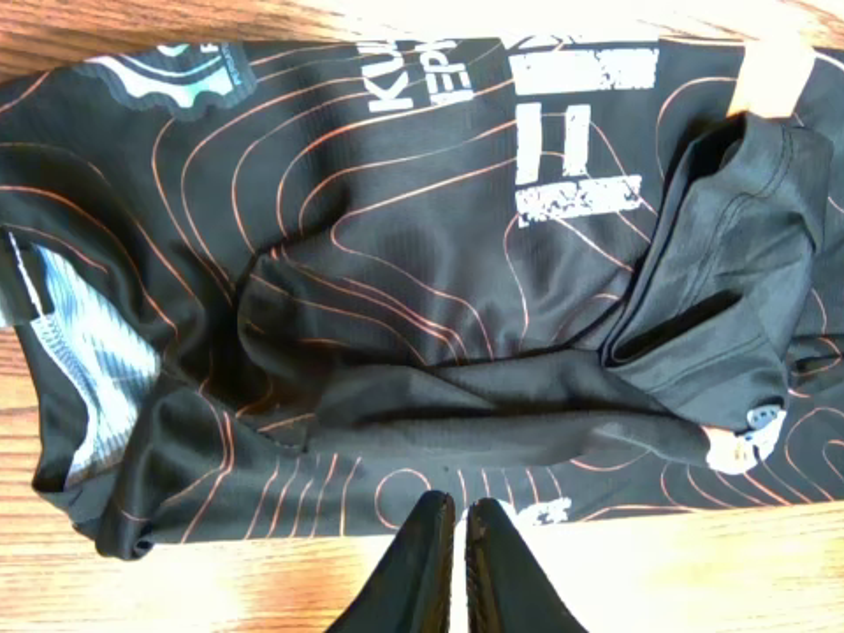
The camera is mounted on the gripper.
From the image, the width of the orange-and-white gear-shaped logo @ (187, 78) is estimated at 1.6 cm.
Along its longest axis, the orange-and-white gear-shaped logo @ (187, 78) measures 3.8 cm.
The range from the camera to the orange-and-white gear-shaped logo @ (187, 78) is 15.6 cm.
